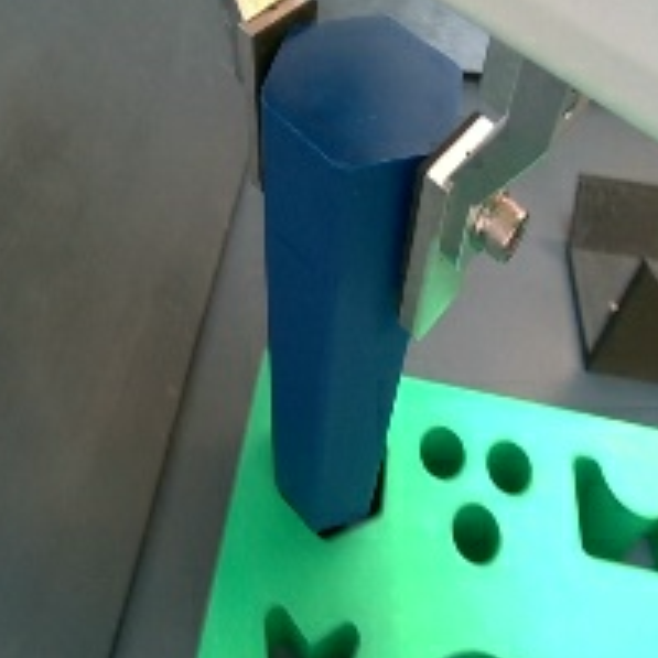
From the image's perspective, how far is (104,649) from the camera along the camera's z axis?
0.239m

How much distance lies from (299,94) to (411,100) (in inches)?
1.10

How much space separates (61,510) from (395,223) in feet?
0.638

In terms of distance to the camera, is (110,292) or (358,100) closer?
(358,100)

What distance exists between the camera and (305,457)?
0.198 m

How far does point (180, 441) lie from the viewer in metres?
0.299

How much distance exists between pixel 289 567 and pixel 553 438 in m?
0.137

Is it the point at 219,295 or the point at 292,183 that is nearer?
the point at 292,183

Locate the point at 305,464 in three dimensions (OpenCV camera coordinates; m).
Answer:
(-0.009, 0.039, 0.201)

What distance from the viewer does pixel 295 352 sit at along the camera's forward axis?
0.550 ft

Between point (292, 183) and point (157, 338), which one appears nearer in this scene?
point (292, 183)

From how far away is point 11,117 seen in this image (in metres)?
0.255

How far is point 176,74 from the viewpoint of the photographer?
368mm

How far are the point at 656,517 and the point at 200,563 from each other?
0.221 m

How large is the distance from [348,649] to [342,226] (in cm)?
16.5

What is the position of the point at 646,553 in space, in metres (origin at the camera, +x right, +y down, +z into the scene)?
(0.170, 0.091, 0.280)

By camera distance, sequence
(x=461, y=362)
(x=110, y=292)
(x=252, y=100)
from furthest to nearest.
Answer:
(x=461, y=362) > (x=110, y=292) > (x=252, y=100)

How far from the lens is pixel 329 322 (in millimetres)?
146

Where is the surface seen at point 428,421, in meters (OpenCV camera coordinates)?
(0.049, 0.034, 0.257)

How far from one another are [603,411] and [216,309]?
251mm

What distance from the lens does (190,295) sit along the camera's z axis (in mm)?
333

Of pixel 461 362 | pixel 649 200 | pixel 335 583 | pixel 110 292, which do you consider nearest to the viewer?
pixel 335 583

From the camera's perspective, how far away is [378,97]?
129mm
